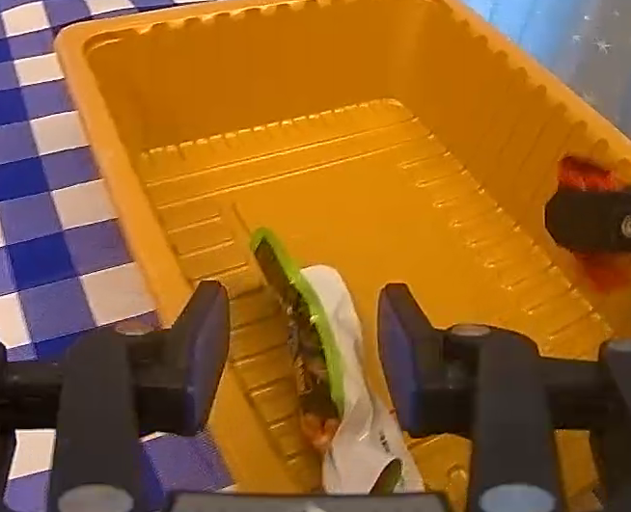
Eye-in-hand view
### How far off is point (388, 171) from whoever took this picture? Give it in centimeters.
37 cm

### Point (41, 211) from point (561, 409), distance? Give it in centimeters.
28 cm

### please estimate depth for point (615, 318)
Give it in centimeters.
31 cm

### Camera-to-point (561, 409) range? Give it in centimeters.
10 cm

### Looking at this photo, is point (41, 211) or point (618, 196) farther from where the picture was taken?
point (41, 211)

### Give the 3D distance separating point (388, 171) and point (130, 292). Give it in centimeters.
15 cm

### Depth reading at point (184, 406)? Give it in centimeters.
10 cm

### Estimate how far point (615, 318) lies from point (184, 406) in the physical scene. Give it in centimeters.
26 cm

